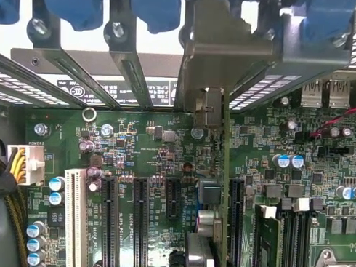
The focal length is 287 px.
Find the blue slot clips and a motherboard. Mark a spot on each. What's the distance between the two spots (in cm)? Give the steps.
Blue slot clips: at (82, 9), depth ≈ 6.6 cm
Motherboard: at (154, 153), depth ≈ 18.7 cm
Difference across the image ≈ 2.5 cm
Depth difference = 18.7 - 6.6 = 12.1 cm
Total distance = √(difference across the image² + depth difference²) = √(2.5² + 12.1²) = 12.4 cm
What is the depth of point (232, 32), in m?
0.078
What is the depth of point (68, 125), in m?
0.182
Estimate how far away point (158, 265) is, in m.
0.192
